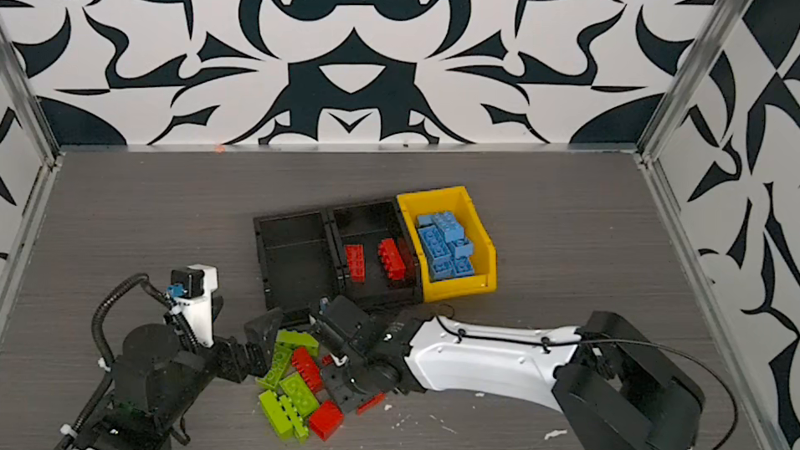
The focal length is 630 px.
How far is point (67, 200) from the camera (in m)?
1.204
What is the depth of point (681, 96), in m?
1.174
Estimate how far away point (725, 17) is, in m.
1.032
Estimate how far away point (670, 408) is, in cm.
51.2
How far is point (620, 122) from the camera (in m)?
1.248
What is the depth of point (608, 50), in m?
1.126
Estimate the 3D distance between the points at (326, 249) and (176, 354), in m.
0.403
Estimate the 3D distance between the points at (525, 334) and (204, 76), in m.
0.785
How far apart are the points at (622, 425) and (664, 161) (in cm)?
95.9
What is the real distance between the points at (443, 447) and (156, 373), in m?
0.450
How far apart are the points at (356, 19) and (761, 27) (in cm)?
64.2
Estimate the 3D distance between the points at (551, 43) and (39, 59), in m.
0.906
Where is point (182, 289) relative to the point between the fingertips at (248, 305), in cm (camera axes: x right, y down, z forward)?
-6.0, -3.5, -12.1
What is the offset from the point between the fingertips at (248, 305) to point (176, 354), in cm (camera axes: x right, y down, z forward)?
-5.1, 2.2, -19.3
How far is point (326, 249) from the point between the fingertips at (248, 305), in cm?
20.9
